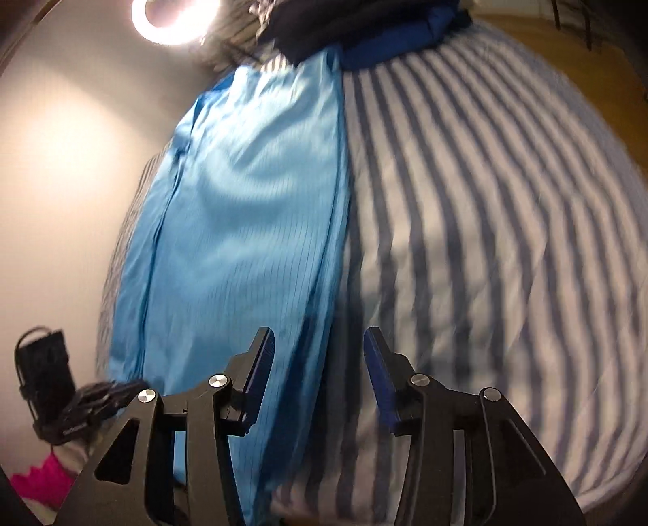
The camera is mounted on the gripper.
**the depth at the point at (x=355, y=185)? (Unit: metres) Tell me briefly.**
Along the camera's viewing axis, the point at (x=355, y=185) is 0.201 metres out.

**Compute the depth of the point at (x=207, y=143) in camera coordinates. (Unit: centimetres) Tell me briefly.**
Seen from the camera, the point at (x=207, y=143) lies at a depth of 39.7 centimetres.

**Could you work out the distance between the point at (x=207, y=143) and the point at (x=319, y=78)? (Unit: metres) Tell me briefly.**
The point at (x=207, y=143) and the point at (x=319, y=78) sit about 0.269 metres from each other.

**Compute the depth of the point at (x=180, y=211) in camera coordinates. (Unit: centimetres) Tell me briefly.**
From where the picture was taken, the point at (x=180, y=211) is about 33.7 centimetres away.

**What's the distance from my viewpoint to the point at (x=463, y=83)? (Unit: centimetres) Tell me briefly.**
The point at (x=463, y=83) is at a depth of 17.1 centimetres.

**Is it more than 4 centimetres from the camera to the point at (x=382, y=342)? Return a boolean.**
true

